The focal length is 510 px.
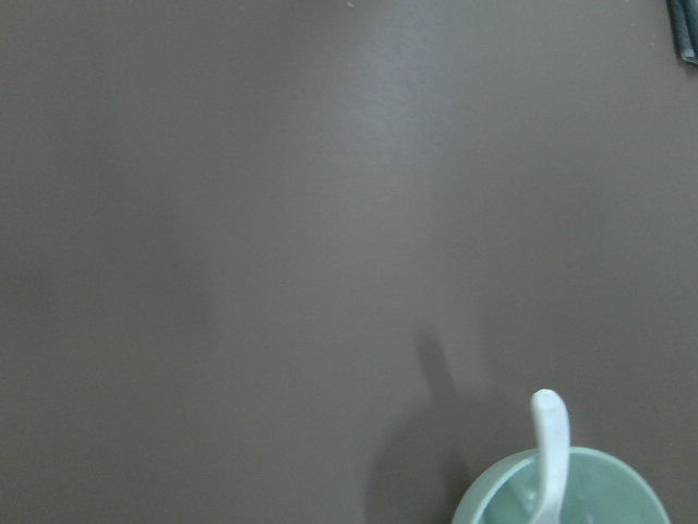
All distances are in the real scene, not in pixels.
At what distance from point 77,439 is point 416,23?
330 millimetres

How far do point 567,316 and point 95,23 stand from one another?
349 mm

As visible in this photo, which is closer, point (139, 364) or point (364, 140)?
point (139, 364)

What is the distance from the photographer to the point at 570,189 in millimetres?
361

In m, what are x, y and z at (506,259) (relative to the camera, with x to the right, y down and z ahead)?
(0.105, -0.004, 0.340)

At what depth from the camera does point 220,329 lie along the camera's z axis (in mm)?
288

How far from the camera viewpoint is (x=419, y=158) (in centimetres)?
33.5

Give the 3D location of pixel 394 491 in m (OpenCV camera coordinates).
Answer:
(0.026, 0.133, 0.298)

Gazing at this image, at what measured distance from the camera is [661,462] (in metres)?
0.347

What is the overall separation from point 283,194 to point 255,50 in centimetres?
9.4

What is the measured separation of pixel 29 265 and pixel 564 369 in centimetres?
32.8

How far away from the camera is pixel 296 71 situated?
0.323 m

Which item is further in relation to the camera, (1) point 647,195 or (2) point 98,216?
(1) point 647,195

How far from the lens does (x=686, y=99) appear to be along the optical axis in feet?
1.321

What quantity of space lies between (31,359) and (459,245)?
255mm

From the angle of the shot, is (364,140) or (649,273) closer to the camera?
(364,140)

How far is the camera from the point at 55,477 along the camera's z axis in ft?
0.842

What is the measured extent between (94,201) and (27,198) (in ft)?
0.109

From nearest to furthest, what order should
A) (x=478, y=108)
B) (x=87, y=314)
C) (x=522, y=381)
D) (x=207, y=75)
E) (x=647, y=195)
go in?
1. (x=87, y=314)
2. (x=207, y=75)
3. (x=522, y=381)
4. (x=478, y=108)
5. (x=647, y=195)

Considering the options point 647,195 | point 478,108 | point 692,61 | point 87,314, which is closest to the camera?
point 87,314

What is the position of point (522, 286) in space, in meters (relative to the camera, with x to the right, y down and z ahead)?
(0.116, 0.014, 0.340)

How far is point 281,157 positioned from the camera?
0.312 m

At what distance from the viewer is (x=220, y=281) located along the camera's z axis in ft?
0.957
